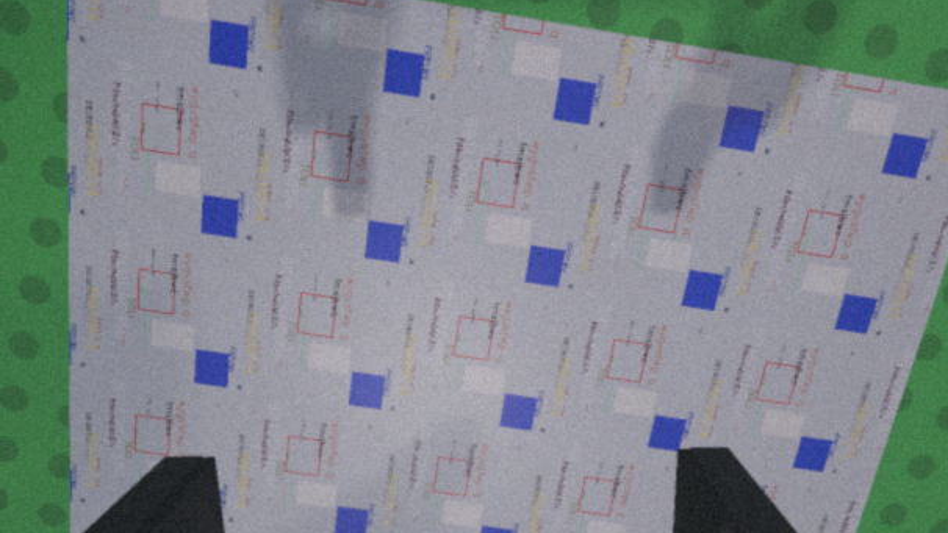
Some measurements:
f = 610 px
- lateral and vertical gripper move to the sheet of paper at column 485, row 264: 0.6 centimetres to the right, then 2.4 centimetres up
- the surface at column 504, row 454 lateral position vs fingertips: 1.2 centimetres to the right
- the surface at column 390, row 61 distance (gripper tips): 13.6 centimetres
- the sheet of paper forward offset from the gripper tips along the approach axis: 9.9 centimetres
